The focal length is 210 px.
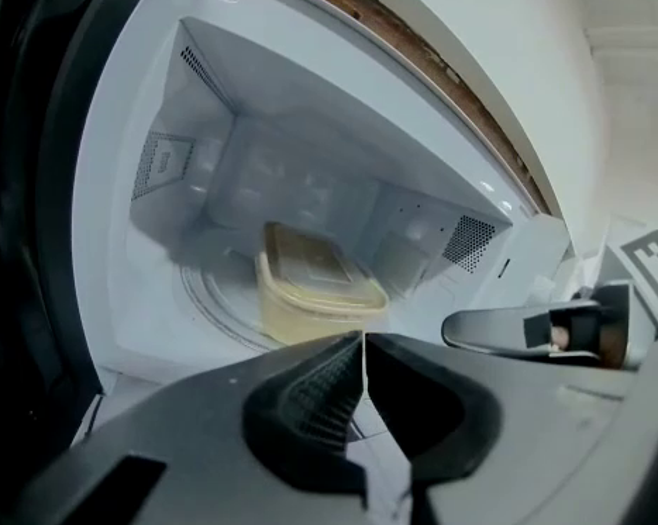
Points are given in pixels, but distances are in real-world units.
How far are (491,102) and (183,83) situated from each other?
2.794ft

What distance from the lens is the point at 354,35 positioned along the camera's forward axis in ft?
0.206

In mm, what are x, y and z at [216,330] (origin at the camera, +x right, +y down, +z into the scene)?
(-86, 53, 156)

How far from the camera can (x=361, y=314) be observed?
0.171 metres

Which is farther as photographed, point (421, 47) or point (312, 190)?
point (421, 47)

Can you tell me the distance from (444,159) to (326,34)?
0.094 meters

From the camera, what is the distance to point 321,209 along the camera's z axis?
0.380 meters

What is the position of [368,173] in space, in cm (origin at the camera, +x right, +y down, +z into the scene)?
(7.0, -16.2, 36.1)

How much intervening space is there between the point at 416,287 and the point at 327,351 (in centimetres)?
21.2

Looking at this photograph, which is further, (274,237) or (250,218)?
(250,218)

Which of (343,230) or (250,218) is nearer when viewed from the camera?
(250,218)

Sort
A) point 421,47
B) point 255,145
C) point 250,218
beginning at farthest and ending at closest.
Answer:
point 421,47
point 250,218
point 255,145

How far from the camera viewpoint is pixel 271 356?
0.084 meters

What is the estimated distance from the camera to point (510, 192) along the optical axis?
13.8 cm

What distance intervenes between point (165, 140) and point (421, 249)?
1.021 feet

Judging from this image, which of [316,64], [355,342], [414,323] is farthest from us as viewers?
[414,323]

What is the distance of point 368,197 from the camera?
39.3cm

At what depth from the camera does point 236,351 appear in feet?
0.494

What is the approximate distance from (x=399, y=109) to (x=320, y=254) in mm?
163

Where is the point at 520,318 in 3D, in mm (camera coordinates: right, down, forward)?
(114, 39, 100)

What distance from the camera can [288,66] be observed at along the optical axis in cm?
7.1

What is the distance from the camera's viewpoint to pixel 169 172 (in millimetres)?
191

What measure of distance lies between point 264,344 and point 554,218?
30.4 cm
